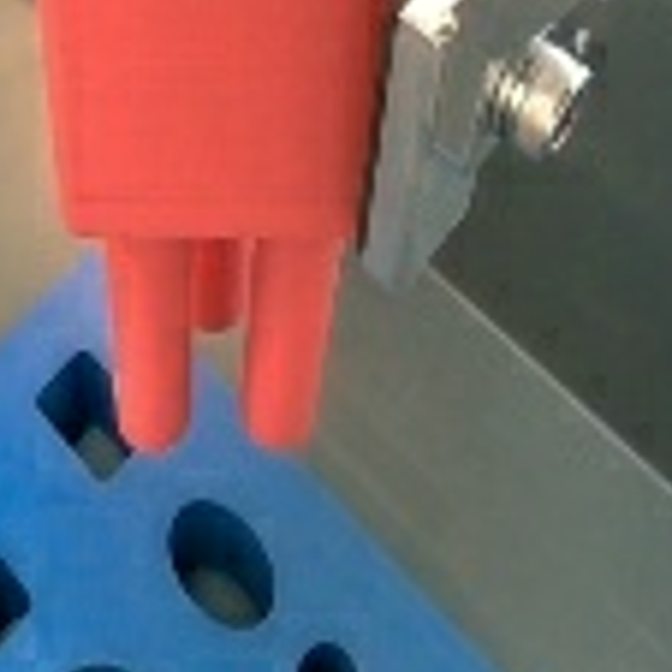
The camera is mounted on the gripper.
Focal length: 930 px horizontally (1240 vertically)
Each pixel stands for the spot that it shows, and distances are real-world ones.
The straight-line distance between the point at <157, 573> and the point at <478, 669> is 121 mm.
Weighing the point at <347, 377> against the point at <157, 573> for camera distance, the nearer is the point at <157, 573>.
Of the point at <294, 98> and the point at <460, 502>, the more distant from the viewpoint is the point at <460, 502>.
